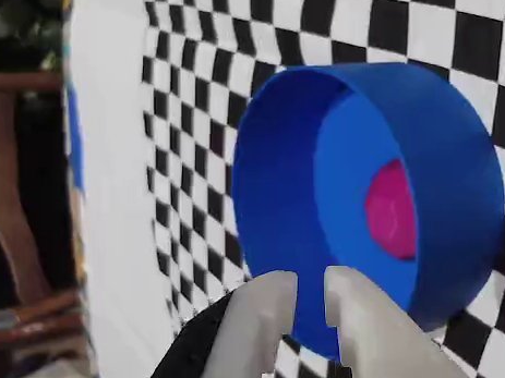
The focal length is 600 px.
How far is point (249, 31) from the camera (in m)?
0.285
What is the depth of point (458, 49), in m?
0.182
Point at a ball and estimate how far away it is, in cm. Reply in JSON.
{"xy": [391, 209], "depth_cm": 20.4}
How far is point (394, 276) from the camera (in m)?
0.225
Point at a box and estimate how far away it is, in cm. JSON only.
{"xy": [448, 160], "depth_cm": 16.3}
